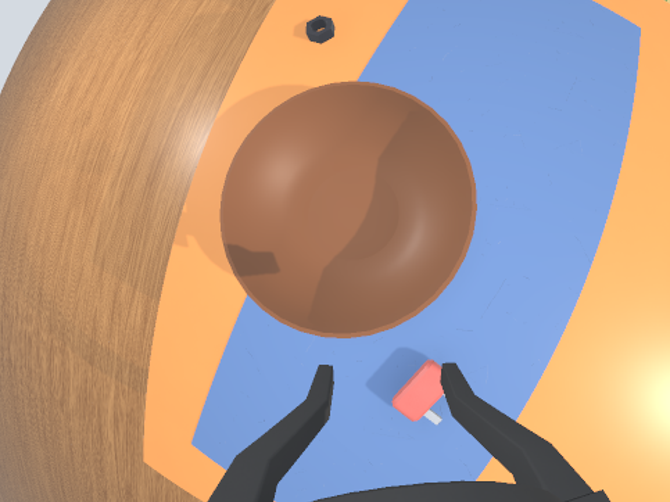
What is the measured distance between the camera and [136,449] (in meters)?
1.151

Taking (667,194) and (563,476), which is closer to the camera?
(563,476)

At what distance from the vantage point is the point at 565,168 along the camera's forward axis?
223 mm

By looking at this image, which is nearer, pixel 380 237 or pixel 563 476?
pixel 563 476

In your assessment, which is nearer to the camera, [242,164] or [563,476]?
[563,476]

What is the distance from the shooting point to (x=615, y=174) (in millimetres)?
209

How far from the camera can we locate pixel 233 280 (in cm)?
28.7

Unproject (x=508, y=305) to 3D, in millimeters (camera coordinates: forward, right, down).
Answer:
(228, 130, 42)

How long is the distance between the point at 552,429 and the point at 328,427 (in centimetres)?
18.9

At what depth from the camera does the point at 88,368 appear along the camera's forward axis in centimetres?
125.5

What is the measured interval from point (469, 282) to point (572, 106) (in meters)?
0.185

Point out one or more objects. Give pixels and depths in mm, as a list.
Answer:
- charger [421,393]: 221 mm
- nut [318,25]: 286 mm
- bowl [348,210]: 261 mm

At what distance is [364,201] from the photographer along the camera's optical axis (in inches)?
10.18

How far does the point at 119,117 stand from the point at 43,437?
2060 millimetres

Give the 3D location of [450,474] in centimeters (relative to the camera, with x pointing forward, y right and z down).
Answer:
(22.5, 9.1, 18.8)

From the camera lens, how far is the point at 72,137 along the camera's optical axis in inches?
56.56

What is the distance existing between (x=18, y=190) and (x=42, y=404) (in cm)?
141.6

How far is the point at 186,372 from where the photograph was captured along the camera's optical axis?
11.60 inches
